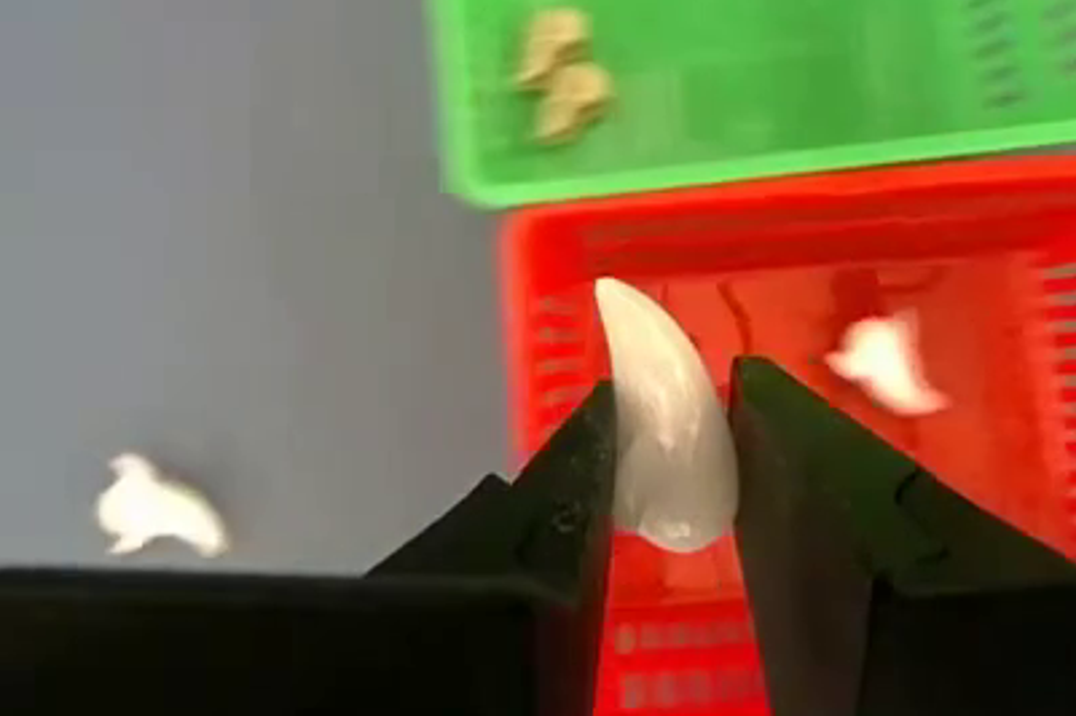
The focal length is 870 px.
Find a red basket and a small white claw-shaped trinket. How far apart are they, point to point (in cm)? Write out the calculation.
Red basket: pixel (1061, 258), depth ≈ 22.0 cm
Small white claw-shaped trinket: pixel (154, 510), depth ≈ 22.4 cm
Difference across the image ≈ 24.2 cm
Depth difference = 22.4 - 22.0 = 0.4 cm
Distance = sqrt(difference across the image^2 + depth difference^2) = sqrt(24.2^2 + 0.4^2) = 24.2 cm
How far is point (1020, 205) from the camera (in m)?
0.196
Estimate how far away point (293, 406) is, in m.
0.234
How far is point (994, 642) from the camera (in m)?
0.044
